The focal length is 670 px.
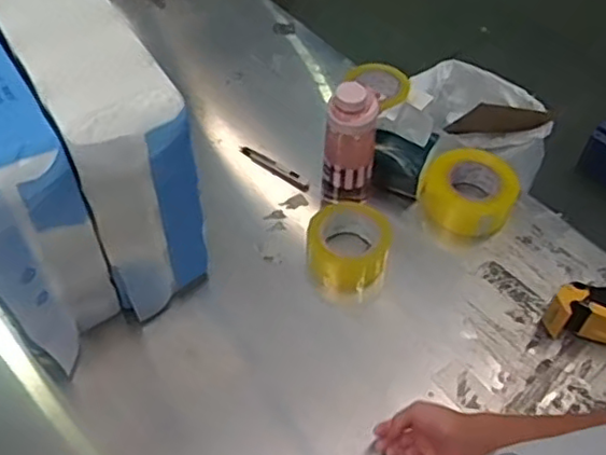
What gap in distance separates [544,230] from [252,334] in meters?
0.47

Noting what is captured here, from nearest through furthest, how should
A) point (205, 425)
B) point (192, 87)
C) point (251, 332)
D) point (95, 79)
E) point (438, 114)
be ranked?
point (95, 79), point (205, 425), point (251, 332), point (192, 87), point (438, 114)

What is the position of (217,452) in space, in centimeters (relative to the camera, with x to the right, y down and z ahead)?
(-10.2, 26.8, 79.4)

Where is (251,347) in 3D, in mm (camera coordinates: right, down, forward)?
(-70, 162, 901)

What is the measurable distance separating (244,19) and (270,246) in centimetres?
55.4

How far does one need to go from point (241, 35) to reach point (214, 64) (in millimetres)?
92

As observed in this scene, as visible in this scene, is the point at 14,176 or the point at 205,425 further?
the point at 205,425

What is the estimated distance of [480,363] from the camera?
0.87m

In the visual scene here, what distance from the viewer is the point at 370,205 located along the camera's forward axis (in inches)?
40.11

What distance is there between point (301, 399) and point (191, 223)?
0.872 feet

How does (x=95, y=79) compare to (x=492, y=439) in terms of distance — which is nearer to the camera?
(x=492, y=439)

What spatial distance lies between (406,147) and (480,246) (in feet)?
0.62

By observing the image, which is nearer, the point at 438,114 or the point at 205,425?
the point at 205,425

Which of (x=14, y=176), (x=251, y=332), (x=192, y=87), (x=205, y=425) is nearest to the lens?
(x=14, y=176)

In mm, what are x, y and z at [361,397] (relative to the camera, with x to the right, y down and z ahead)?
(75, 218, 848)

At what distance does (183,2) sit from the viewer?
1.36 m

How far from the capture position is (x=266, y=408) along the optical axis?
33.11 inches

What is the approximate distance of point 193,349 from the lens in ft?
2.92

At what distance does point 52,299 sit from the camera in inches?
31.63

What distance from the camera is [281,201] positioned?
103.2 cm

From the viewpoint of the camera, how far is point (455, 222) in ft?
3.30

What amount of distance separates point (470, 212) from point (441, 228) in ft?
0.17

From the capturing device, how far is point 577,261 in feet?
3.21
